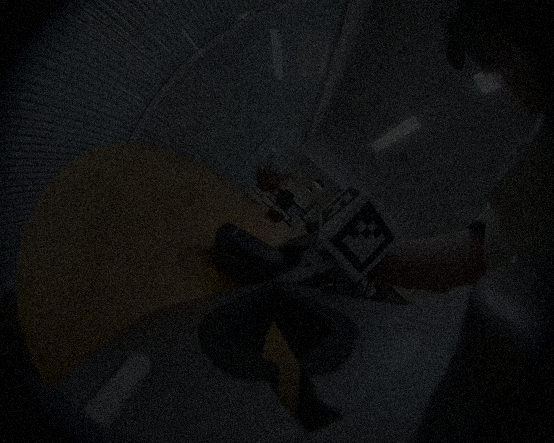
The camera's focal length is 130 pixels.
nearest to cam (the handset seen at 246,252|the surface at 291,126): the handset seen at 246,252
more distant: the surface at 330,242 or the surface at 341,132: the surface at 341,132
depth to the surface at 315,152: 3.3 m
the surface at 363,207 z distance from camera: 0.1 m
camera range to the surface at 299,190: 4.3 m
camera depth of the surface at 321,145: 3.2 m
